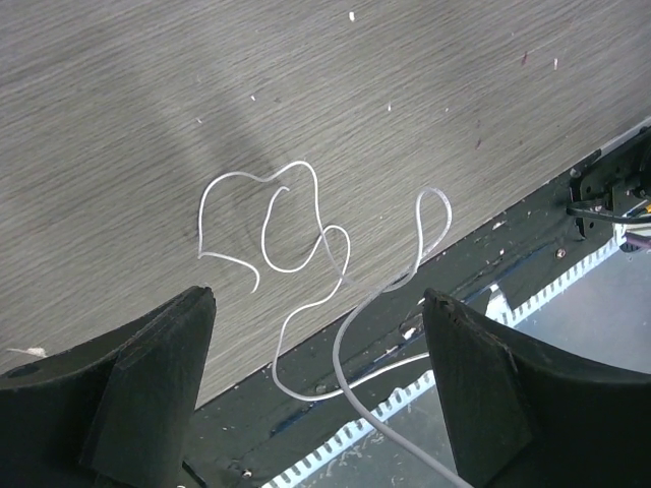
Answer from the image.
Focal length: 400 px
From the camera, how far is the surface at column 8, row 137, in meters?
0.198
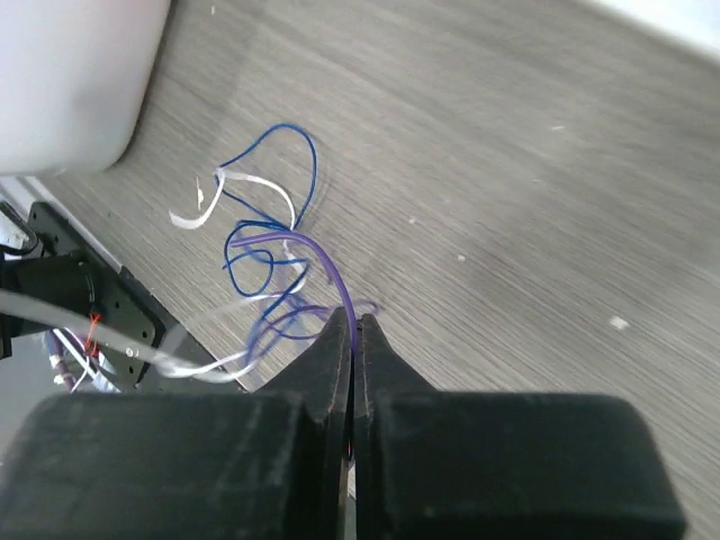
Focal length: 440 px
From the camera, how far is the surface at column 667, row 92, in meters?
0.185
